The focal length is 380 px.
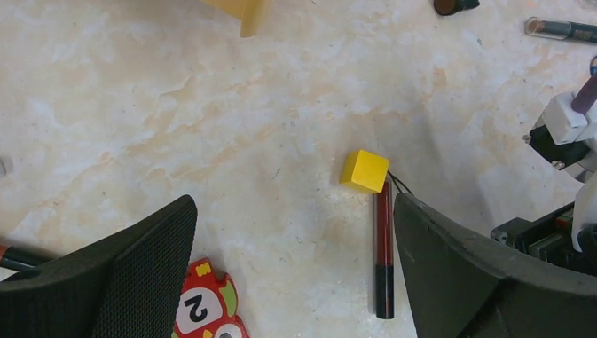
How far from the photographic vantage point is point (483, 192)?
32.7 centimetres

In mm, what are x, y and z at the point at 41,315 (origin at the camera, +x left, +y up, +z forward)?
(40, -23, 59)

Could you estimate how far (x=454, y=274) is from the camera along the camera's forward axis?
9.4 centimetres

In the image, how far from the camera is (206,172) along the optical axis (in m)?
0.278

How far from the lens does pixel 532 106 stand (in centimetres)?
34.9

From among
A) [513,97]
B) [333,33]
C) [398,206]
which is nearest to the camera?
[398,206]

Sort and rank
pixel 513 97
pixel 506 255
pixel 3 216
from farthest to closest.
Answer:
1. pixel 513 97
2. pixel 3 216
3. pixel 506 255

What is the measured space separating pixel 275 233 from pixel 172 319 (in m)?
0.164

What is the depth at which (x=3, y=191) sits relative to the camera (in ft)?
0.809

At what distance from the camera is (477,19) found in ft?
1.136

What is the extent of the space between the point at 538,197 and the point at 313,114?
21.4cm

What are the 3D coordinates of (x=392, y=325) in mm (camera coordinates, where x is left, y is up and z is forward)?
(-71, -119, 296)

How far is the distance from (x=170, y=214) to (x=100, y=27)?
21.8 centimetres

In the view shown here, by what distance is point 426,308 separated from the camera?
11.5 centimetres

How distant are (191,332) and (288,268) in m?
0.078

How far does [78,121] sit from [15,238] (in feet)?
0.280

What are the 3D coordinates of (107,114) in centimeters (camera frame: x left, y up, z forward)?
(13.5, 3.8, 26.6)

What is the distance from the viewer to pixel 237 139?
0.935ft

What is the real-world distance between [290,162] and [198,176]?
0.069m

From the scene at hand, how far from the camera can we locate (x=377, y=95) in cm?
31.5

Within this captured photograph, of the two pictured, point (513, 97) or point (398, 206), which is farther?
point (513, 97)

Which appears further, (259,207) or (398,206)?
(259,207)

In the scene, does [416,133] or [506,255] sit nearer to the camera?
[506,255]
